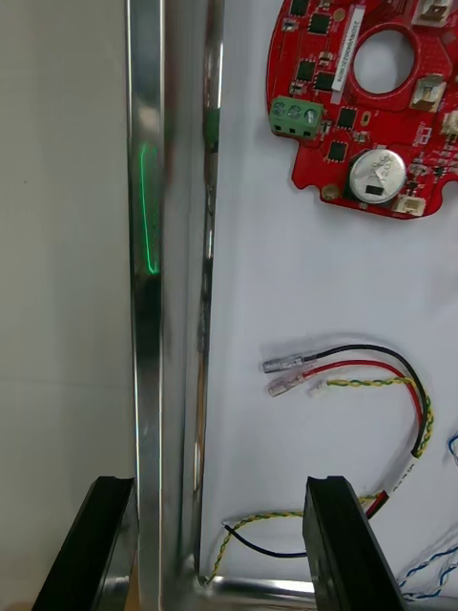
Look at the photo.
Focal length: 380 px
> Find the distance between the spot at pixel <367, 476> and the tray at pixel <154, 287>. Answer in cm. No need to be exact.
About 14 cm.
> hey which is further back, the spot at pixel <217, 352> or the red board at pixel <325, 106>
The spot at pixel <217, 352>.
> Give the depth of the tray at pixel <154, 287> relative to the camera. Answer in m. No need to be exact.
About 0.12 m.
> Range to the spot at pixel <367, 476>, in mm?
About 178 mm.
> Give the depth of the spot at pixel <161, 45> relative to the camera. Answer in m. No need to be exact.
About 0.10 m.
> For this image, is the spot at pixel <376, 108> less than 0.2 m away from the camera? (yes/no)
Yes.
